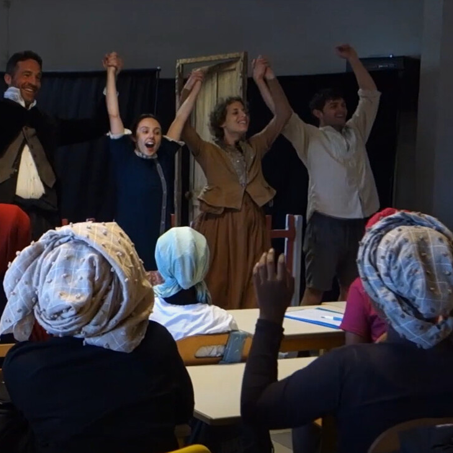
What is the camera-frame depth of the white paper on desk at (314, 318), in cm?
310.4
